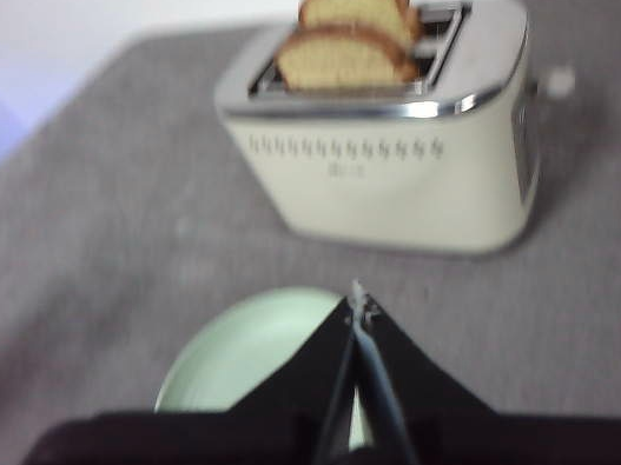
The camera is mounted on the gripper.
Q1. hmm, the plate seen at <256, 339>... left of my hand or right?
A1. Left.

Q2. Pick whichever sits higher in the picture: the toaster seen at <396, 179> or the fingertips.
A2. The toaster seen at <396, 179>.

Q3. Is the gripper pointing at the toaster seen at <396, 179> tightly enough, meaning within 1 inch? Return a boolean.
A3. false

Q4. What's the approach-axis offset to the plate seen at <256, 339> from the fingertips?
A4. About 11.2 inches.

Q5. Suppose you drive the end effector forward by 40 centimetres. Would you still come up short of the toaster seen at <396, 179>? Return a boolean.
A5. false

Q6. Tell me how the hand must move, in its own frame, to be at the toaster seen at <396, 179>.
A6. Right: 1.2 inches, down: 2.2 inches, forward: 10.8 inches.

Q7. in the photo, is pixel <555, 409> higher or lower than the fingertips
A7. Lower.

